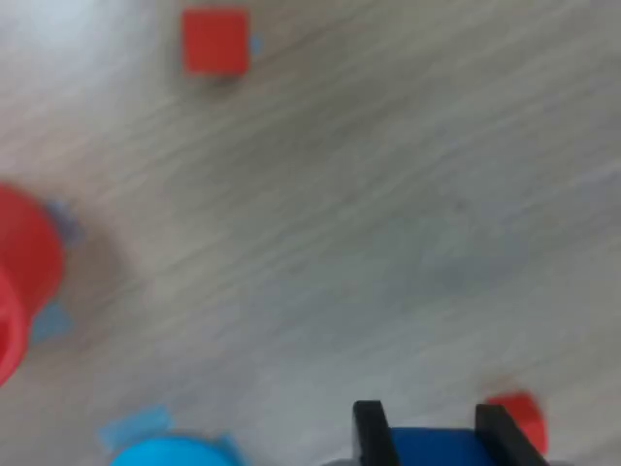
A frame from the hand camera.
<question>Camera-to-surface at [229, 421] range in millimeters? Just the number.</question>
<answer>351</answer>
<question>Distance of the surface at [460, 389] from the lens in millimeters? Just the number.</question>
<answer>349</answer>
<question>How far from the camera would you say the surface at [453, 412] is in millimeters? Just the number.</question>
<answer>355</answer>
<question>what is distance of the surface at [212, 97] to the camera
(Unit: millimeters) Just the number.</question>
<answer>280</answer>
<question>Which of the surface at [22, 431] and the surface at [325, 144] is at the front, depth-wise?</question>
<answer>surface at [325, 144]</answer>
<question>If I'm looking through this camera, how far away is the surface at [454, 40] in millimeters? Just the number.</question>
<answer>275</answer>
